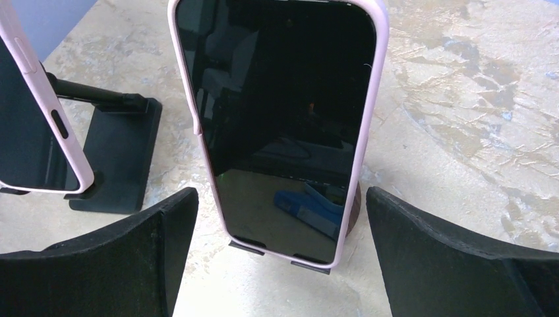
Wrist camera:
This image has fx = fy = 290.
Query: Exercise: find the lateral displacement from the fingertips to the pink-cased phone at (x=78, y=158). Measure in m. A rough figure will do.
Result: 0.13 m to the left.
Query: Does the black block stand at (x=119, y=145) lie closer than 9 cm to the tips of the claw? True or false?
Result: False.
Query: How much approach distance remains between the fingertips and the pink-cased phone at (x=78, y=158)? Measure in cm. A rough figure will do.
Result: 4 cm.
